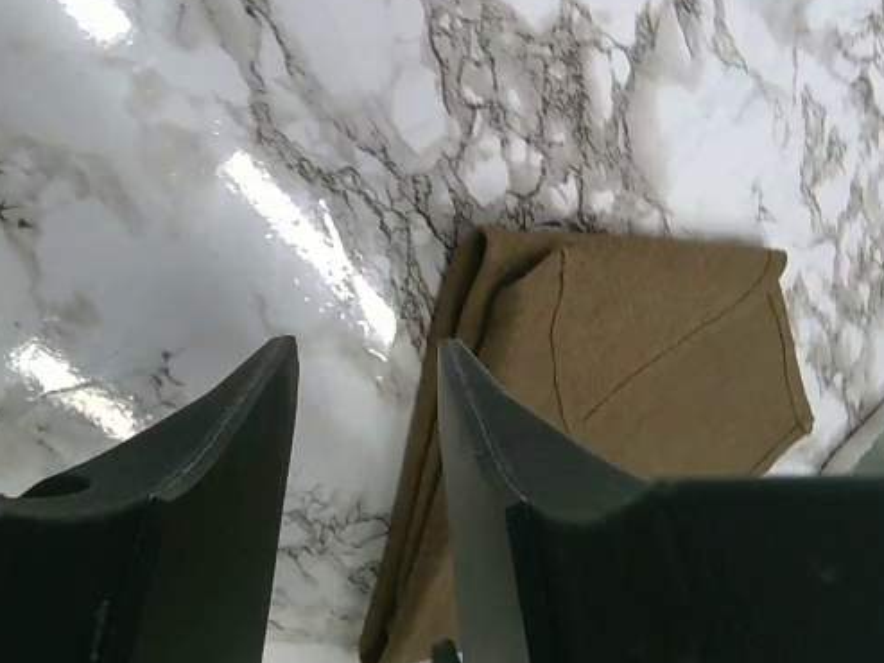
L/R of the brown napkin at (644, 343) w.r.t. gripper:
Right
the brown napkin at (644, 343) distance to camera:
14.1in
